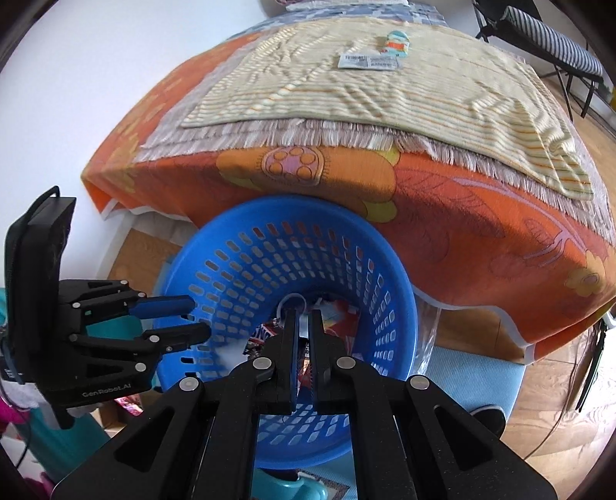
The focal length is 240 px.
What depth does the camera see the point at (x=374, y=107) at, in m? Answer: 0.172 m
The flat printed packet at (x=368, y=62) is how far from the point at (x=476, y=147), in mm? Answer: 177 mm
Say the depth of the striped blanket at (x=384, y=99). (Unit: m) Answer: 0.173 m
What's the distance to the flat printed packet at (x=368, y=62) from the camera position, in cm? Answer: 20.9 cm
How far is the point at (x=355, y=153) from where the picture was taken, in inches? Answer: 6.5 in
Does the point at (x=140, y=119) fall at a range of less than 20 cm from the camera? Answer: no
